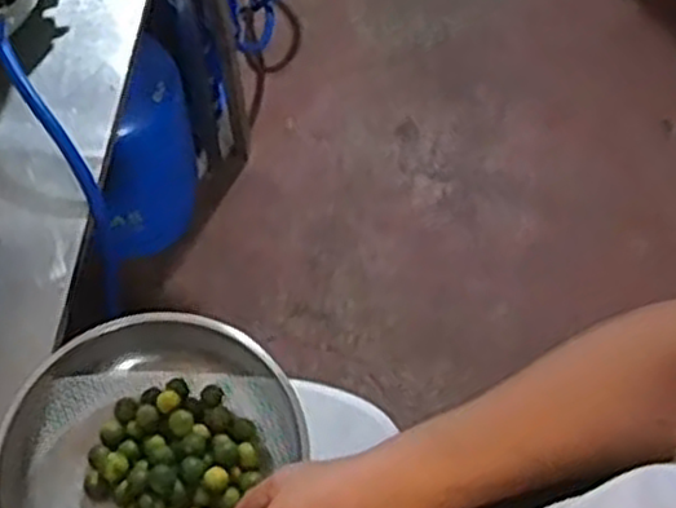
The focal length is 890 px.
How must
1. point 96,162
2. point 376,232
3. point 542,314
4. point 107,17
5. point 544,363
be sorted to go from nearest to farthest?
point 544,363 → point 96,162 → point 107,17 → point 542,314 → point 376,232

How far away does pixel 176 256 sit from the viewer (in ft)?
5.850

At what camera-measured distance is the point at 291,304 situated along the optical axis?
5.739 ft

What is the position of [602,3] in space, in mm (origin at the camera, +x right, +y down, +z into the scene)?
(626, -594, 2087)

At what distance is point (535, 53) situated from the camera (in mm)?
2038

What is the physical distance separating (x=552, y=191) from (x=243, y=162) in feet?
2.139

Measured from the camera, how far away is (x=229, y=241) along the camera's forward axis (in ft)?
6.136

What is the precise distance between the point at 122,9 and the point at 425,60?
1059mm

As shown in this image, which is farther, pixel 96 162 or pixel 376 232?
pixel 376 232

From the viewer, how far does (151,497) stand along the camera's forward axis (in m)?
0.843

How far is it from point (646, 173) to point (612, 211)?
0.110m

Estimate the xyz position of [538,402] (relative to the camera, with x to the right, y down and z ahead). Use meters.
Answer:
(0.112, 0.083, 0.512)

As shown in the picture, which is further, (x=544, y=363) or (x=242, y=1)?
(x=242, y=1)

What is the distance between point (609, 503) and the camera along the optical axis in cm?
30.5

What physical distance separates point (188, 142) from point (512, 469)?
1291mm

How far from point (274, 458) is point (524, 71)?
1.390 meters

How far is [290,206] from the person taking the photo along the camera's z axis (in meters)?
1.911

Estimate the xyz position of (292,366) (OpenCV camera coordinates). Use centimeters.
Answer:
(-8.7, 21.1, 169.7)

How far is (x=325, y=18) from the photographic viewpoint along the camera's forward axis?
6.895 feet

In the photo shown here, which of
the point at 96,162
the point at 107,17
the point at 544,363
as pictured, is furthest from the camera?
the point at 107,17

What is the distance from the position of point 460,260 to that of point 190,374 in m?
1.010

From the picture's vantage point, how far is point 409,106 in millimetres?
2087

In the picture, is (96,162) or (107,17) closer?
(96,162)
